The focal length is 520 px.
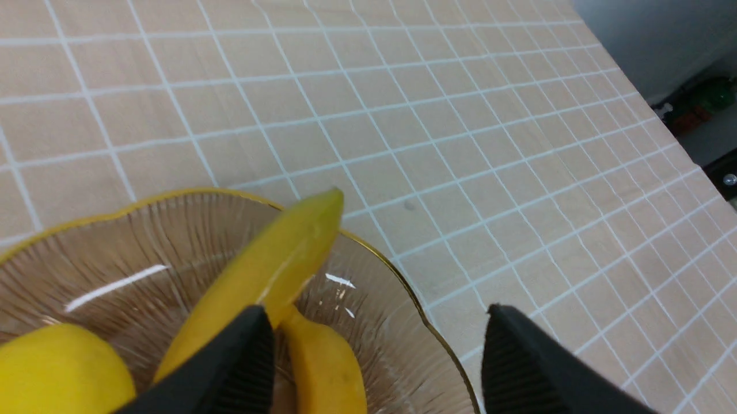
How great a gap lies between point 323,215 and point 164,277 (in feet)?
0.269

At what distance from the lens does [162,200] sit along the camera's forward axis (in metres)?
0.244

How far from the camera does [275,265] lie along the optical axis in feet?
0.796

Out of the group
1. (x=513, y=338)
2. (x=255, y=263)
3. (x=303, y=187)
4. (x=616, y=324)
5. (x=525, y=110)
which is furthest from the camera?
(x=525, y=110)

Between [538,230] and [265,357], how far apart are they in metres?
0.372

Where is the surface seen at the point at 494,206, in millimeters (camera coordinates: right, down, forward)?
(102, -6, 426)

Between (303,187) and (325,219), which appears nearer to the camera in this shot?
(325,219)

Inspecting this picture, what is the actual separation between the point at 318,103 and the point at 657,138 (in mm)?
478

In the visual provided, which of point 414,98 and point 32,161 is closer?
point 32,161

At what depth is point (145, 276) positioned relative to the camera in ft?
0.784

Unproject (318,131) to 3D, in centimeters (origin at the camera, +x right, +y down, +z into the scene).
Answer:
(-3.7, -5.9, 37.2)

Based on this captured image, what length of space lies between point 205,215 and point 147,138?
2.93 inches

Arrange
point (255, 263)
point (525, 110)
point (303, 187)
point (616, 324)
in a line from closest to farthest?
point (255, 263) < point (303, 187) < point (616, 324) < point (525, 110)

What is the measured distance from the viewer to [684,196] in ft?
1.999

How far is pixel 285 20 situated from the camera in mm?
408

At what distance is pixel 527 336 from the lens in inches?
3.87

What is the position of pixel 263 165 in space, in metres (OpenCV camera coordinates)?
(-0.069, -0.031, 0.334)

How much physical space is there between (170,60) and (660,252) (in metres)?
0.473

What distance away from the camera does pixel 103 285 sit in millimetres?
226

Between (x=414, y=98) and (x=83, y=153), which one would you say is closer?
(x=83, y=153)

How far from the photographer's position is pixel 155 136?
0.990 feet

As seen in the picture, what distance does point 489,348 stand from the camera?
0.112 m

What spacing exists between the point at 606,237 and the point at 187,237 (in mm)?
384
